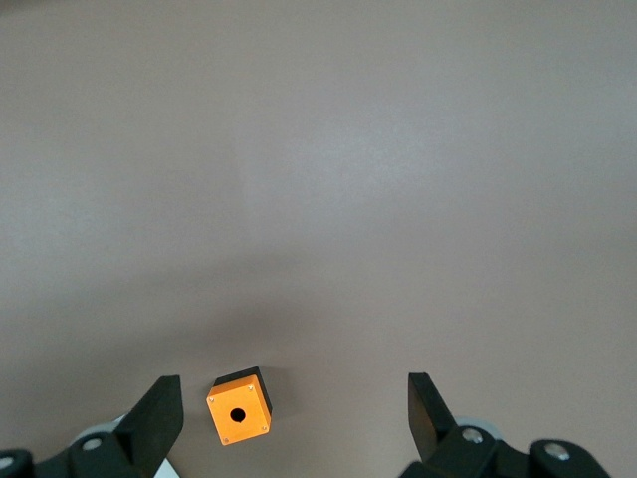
camera to the orange cube at (238, 406) distance pls
Measure in centimeters. Number only. 55.0
camera to the surface at (58, 21) distance pls
Measure in centimeters. Number only. 54.7
camera to the surface at (55, 403) distance pls
Measure in centimeters. Number only. 60.7
camera to the surface at (215, 437) distance pls
Measure in centimeters. Number only. 62.1
